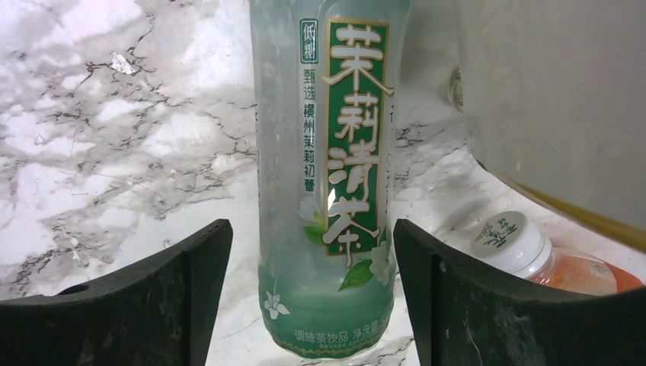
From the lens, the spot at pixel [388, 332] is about 20.5 cm away.
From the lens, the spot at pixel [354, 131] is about 11.6 cm away.
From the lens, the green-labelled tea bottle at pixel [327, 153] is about 11.7 cm away.
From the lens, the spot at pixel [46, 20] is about 16.8 cm away.
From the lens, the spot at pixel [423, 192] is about 18.3 cm away.
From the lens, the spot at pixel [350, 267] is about 12.8 cm away.
